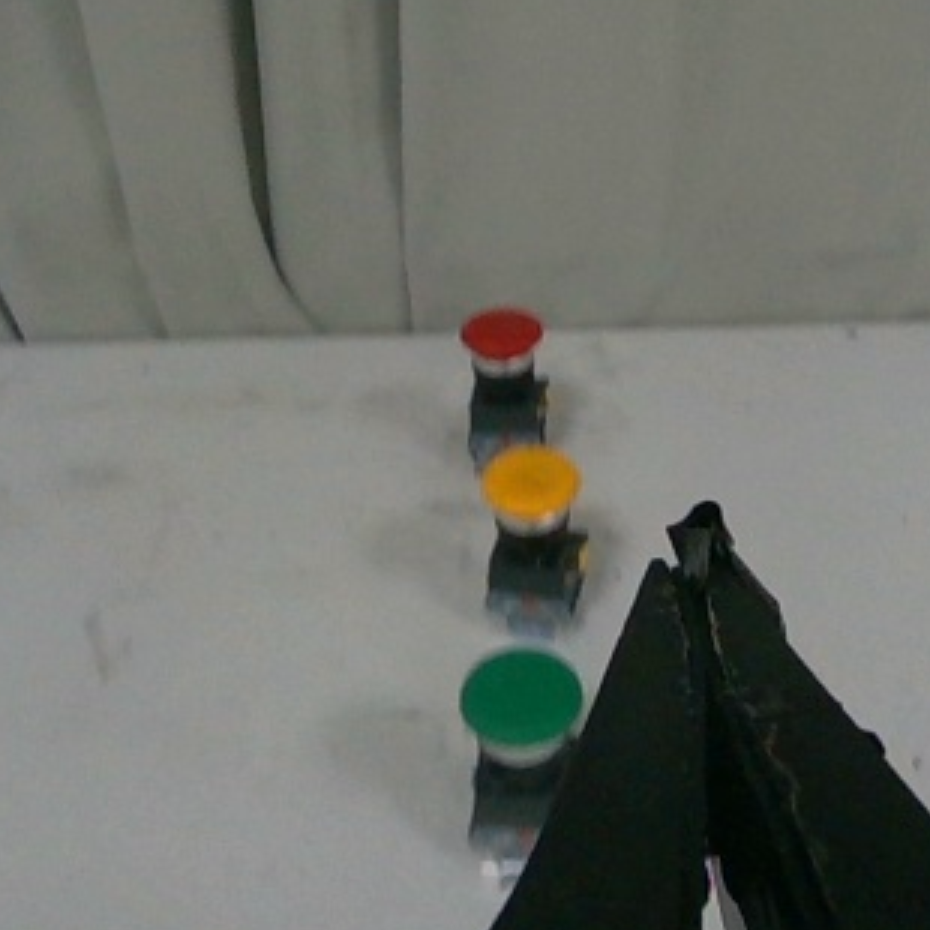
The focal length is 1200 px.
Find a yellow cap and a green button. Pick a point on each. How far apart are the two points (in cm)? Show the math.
Yellow cap: at (529, 481), depth ≈ 46.2 cm
Green button: at (523, 691), depth ≈ 37.0 cm
Offset across the image ≈ 5.2 cm
Depth offset = 46.2 − 37.0 = 9.2 cm
Distance = √(offset across the image² + depth offset²) = √(5.2² + 9.2²) = 10.6 cm
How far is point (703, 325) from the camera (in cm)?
69.0
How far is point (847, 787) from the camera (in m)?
0.071
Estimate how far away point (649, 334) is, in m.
0.689
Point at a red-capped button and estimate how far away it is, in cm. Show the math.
Position in the image: (502, 337)
Opposite edges: (460, 336), (541, 336)
Size in pixels = 541 − 460 = 81 px
True size ≈ 3.7 cm
Distance from the camera = focal length × true size ÷ size in pixels = 1200 × 3.7 ÷ 81 = 54.8 cm
